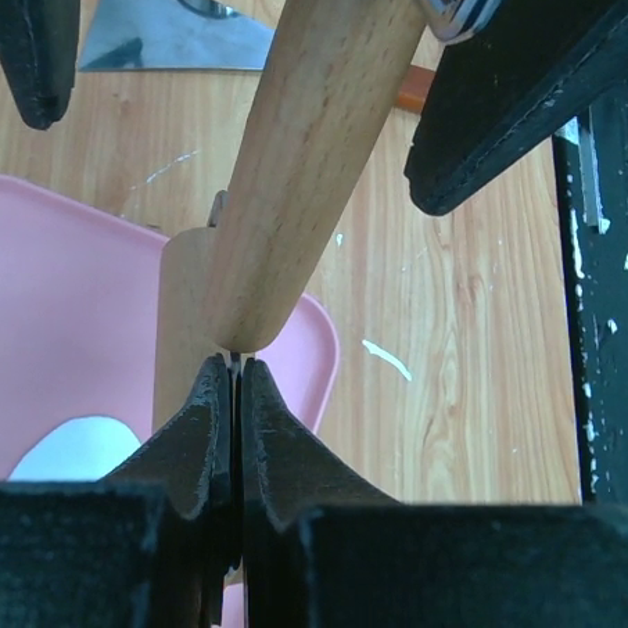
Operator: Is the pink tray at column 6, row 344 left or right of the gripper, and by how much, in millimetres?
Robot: Roughly 118 mm left.
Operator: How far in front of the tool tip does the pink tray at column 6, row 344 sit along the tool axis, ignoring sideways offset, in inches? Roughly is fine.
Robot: Approximately 4 in.
